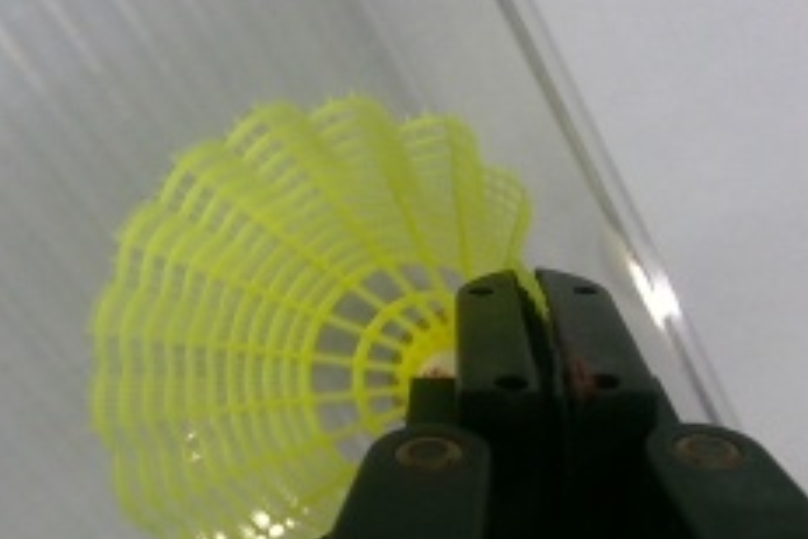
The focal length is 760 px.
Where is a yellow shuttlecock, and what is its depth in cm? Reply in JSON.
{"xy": [309, 239], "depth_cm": 14.2}
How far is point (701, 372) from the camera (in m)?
0.19
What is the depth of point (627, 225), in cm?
17.2
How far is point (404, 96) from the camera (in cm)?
15.1
